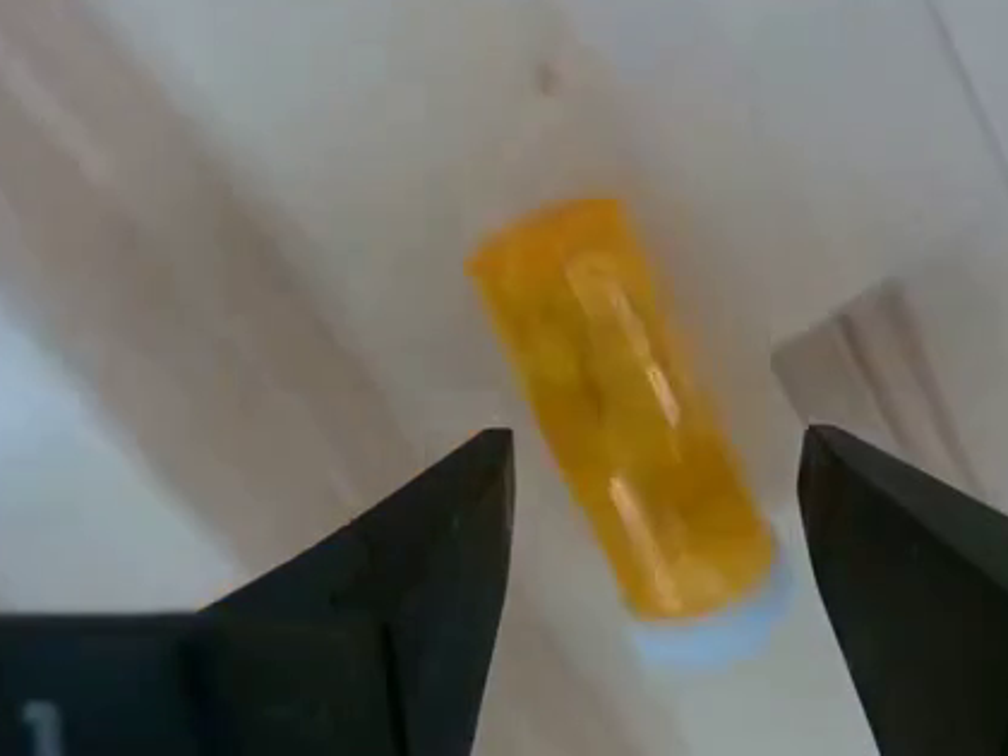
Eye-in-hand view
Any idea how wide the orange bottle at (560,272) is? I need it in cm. For the orange bottle at (560,272), the width is 2.4cm.
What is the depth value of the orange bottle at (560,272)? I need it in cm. Relative to the camera, the orange bottle at (560,272) sits at a depth of 10.6cm.
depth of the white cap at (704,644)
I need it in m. The z-distance from the camera to the white cap at (704,644) is 0.140m.
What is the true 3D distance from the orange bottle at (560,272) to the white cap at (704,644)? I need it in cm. The distance from the orange bottle at (560,272) to the white cap at (704,644) is 7.6cm.
